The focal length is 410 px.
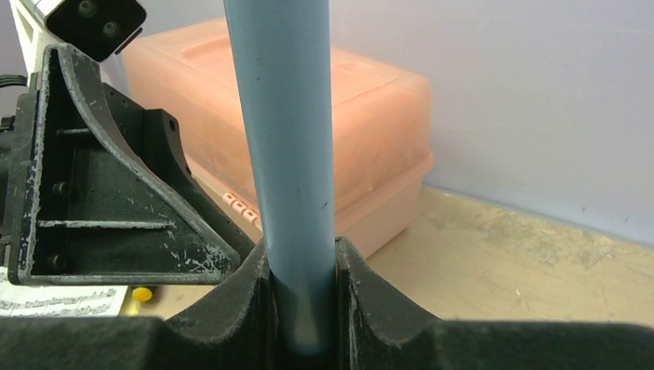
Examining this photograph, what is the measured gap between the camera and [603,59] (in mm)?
460

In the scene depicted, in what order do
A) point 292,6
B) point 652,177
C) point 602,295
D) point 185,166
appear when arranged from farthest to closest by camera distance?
point 652,177
point 602,295
point 185,166
point 292,6

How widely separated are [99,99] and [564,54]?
19.29 inches

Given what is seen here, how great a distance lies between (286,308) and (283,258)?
1.6 centimetres

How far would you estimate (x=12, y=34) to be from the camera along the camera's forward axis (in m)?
0.685

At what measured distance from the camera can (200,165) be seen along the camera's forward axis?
1.591 feet

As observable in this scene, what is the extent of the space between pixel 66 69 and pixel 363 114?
0.251 m

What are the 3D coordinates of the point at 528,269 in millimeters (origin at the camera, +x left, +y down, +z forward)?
(-240, 100, 484)

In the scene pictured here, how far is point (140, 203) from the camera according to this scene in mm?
163

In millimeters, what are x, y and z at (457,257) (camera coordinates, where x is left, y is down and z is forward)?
(-160, 89, 502)

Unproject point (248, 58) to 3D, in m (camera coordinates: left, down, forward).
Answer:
(0.014, -0.023, 0.074)

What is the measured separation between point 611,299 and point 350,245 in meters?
0.450

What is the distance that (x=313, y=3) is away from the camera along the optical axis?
7.1 centimetres

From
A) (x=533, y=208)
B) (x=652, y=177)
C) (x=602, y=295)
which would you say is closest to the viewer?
(x=602, y=295)

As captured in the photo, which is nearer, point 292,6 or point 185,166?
point 292,6

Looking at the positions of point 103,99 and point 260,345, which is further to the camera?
point 103,99

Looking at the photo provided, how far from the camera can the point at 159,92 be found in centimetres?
49.9

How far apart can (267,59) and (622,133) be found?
547mm

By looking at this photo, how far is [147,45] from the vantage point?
21.03 inches

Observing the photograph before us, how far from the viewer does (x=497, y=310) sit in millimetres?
438

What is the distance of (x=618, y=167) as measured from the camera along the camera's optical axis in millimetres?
506

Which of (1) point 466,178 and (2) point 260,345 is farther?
(1) point 466,178

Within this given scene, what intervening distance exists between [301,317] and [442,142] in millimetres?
533
